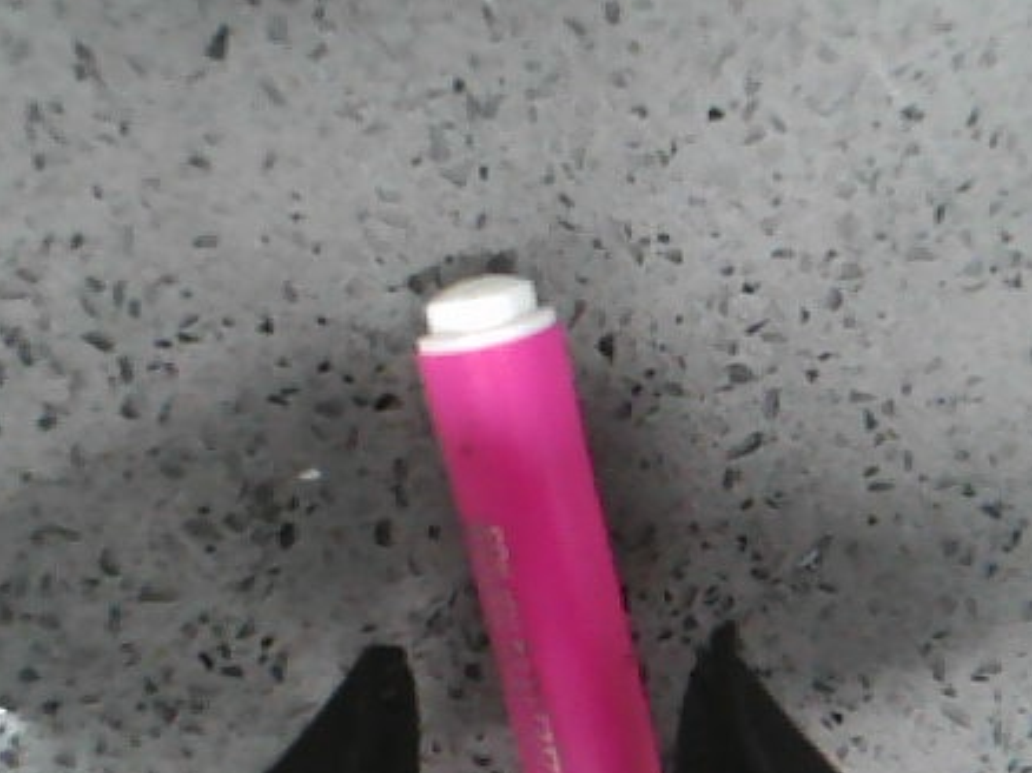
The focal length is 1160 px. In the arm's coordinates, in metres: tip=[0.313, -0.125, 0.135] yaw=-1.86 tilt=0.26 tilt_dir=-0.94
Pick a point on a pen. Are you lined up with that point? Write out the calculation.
Pen: at (521, 569)
Going straight down, the gripper lands at: (538, 697)
Gap right in the picture ≈ -0.002 m
Gap up in the picture ≈ 0.014 m
Picture right, in the arm's axes = (cos(yaw), sin(yaw)) = (cos(-1.86), sin(-1.86)) = (-0.285, -0.958)
Picture up, in the arm's axes = (-sin(yaw), cos(yaw)) = (0.958, -0.285)
Move = gap right × picture right + gap up × picture up = -0.002 × (-0.285, -0.958) + 0.014 × (0.958, -0.285) = (0.014, -0.002) m
Goal = tip + move = (0.313, -0.125) + (0.014, -0.002) = (0.327, -0.127) m
Distance to move = √(0.014² + (-0.002)²) = 0.014 m
Lined up (within 0.02 m)? 0.014 < 0.02, so yes
